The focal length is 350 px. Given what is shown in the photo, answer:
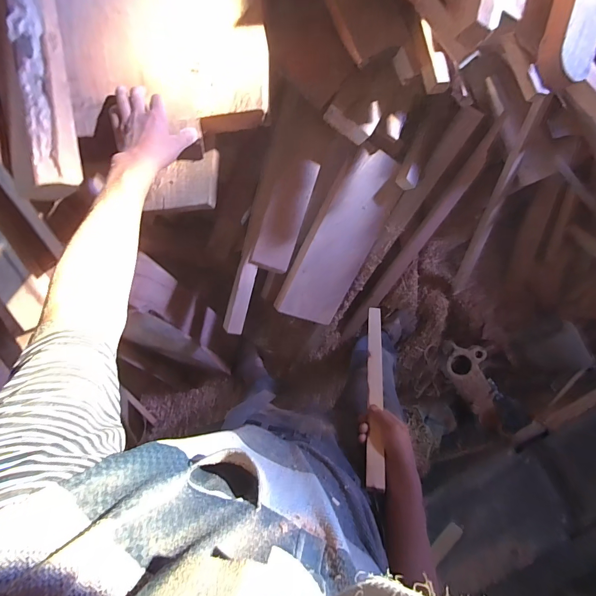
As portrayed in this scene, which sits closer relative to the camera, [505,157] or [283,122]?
[283,122]

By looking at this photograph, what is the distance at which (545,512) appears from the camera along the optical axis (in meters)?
0.78

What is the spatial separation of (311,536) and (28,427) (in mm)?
255

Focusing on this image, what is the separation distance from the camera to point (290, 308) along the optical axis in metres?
1.06

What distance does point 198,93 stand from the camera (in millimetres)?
677

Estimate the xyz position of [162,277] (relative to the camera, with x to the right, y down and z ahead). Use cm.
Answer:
(-35.3, -5.2, 90.6)

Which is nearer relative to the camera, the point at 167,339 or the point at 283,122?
the point at 283,122

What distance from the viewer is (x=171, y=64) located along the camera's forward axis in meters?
0.68

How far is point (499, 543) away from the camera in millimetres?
776

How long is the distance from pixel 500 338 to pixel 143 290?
1.13 meters

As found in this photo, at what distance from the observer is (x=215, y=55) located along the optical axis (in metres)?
0.70

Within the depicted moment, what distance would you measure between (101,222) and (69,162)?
17.5 cm

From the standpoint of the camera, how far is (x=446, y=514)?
777 millimetres

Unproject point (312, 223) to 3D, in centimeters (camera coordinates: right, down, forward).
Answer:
(4.3, -21.6, 100.3)

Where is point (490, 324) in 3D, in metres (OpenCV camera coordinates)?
(0.701, 0.098, 1.261)

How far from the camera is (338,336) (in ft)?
4.18

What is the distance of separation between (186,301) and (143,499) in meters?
0.84

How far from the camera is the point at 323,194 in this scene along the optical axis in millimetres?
969

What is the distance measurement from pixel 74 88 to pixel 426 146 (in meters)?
0.84

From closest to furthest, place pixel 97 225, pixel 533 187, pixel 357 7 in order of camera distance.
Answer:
pixel 97 225 < pixel 357 7 < pixel 533 187

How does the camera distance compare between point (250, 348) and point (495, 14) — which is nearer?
point (495, 14)

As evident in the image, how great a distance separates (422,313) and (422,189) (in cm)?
44.1

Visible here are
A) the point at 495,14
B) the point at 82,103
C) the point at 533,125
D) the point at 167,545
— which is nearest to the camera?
the point at 167,545
